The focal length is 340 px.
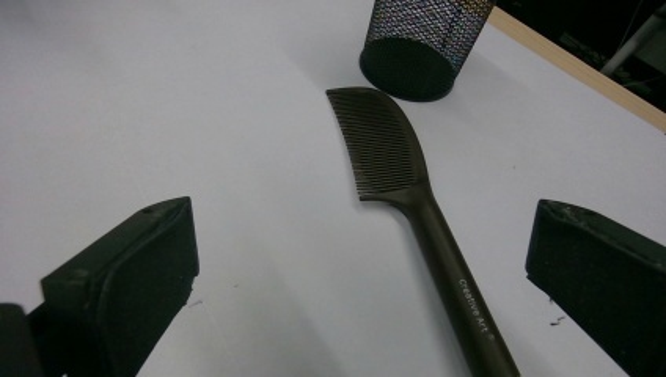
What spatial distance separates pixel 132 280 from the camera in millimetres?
61

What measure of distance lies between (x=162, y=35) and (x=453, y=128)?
0.791 feet

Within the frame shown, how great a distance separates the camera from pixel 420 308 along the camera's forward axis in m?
0.174

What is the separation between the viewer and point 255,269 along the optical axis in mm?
172

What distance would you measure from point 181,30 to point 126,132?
119 mm

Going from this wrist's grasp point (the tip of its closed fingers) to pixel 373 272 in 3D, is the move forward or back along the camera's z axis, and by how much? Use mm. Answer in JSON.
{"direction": "forward", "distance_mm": 69}

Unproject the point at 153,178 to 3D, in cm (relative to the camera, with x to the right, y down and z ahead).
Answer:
(-10.2, -0.6, 19.3)

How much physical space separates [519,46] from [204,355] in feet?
1.275

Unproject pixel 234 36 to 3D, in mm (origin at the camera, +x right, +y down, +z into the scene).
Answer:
(-81, -128, 285)

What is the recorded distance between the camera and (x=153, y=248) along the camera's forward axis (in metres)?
0.067

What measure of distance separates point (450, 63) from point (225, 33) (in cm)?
18.4

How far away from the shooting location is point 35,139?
7.72 inches

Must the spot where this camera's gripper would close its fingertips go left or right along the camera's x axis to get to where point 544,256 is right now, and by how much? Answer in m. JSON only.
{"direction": "right", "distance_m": 0.043}

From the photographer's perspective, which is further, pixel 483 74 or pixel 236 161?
pixel 483 74

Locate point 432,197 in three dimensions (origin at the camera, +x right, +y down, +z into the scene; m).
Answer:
(0.059, 0.005, 0.199)

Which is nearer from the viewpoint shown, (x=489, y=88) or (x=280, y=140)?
(x=280, y=140)

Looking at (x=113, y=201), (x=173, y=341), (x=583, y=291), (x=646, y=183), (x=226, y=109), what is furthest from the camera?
(x=646, y=183)

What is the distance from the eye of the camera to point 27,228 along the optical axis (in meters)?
0.166

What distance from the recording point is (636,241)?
2.66 inches

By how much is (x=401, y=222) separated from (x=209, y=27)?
230mm

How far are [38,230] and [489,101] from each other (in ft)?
1.036

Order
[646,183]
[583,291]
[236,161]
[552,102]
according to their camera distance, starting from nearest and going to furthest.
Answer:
1. [583,291]
2. [236,161]
3. [646,183]
4. [552,102]

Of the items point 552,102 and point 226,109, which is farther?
point 552,102

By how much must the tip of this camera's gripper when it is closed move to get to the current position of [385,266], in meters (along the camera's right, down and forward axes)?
(0.020, 0.034, 0.072)

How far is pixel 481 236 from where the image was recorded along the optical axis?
8.10 inches

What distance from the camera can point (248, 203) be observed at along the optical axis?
0.194 metres

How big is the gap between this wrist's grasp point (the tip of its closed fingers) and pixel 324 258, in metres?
0.076
